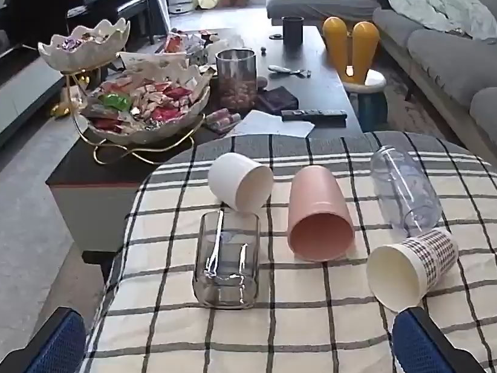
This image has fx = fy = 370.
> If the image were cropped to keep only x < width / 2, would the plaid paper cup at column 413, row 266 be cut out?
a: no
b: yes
b: yes
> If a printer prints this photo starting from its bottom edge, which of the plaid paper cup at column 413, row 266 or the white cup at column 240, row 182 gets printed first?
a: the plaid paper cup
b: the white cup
a: the plaid paper cup
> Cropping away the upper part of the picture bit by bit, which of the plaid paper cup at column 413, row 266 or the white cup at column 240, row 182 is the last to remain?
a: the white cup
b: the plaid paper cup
b: the plaid paper cup
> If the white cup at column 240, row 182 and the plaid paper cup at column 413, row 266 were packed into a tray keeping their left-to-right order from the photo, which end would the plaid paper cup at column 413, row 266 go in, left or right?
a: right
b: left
a: right
